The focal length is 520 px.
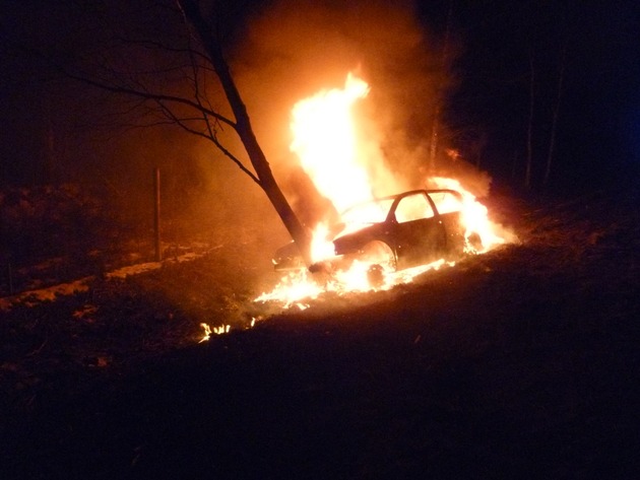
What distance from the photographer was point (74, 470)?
3684 mm

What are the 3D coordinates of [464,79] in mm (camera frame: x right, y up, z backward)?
(5067, 5618, -18062)

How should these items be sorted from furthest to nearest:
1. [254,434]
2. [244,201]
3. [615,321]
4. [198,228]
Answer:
[244,201] > [198,228] > [615,321] > [254,434]

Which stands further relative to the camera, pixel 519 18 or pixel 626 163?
pixel 626 163

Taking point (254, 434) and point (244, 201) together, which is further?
point (244, 201)

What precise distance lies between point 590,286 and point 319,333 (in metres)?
3.53

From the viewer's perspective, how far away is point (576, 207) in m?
12.4

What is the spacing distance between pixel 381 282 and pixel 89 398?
4.51 m

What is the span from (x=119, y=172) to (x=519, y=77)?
13715 mm

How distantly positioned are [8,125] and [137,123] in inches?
146

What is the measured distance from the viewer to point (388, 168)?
550 inches

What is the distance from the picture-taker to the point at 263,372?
5004 millimetres

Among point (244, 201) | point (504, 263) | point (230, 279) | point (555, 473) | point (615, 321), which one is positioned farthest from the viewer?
point (244, 201)

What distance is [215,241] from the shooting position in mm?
13336

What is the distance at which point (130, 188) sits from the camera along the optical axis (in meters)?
16.0

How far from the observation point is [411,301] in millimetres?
6816

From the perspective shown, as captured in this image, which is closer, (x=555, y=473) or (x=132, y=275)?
(x=555, y=473)

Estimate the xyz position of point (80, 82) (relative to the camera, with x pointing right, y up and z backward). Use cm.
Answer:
(-757, 498, -1633)

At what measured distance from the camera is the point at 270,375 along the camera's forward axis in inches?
194

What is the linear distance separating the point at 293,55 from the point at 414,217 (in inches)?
343

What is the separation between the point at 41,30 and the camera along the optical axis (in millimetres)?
15000

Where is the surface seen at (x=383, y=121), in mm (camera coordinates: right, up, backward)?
(1828, 3422, -14859)

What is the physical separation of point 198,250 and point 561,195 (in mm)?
11011
